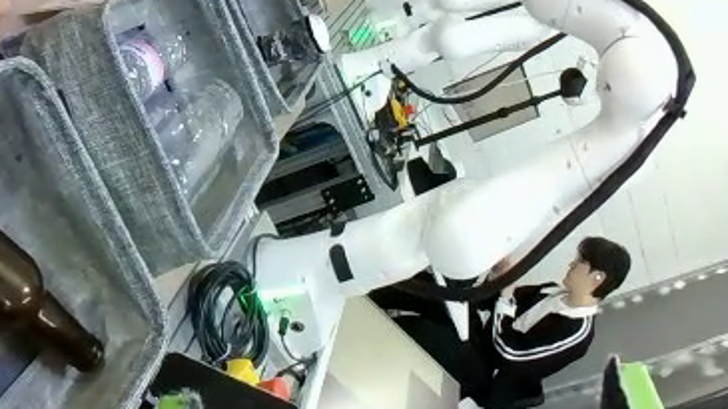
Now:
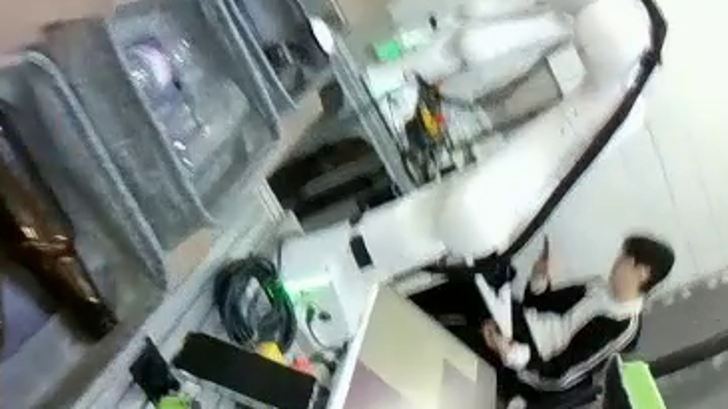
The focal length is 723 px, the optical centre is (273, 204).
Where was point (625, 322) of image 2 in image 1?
[577, 323]
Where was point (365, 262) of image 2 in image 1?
[346, 276]
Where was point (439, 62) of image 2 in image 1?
[417, 56]
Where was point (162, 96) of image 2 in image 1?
[153, 100]
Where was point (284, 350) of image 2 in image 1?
[256, 365]
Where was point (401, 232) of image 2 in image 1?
[385, 248]
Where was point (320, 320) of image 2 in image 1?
[292, 330]
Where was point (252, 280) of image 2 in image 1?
[226, 288]
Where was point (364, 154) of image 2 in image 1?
[329, 140]
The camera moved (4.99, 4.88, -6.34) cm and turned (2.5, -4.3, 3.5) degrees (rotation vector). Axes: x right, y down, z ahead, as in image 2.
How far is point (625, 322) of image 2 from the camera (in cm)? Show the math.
Same point in image 1: (577, 323)
Lens distortion: too large to triangulate
Estimated depth ≈ 263.1 cm
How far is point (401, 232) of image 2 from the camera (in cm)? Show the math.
Same point in image 1: (385, 248)
Lens distortion: small
Without the rotation = (385, 248) rotated by (-2.5, 4.3, -3.5) degrees = (445, 272)
Shift in x = 445 - 401 = 44 px
Pixels from centre = 445 - 273 = 172 px
Depth = (focal length · move right - pixels from centre · move ahead) / shift = (723 · 4.99 - 172 · (-6.34)) / 44 = (3607.77 - (-1090.48)) / 44 = 4698.25 / 44 = 106.8 cm
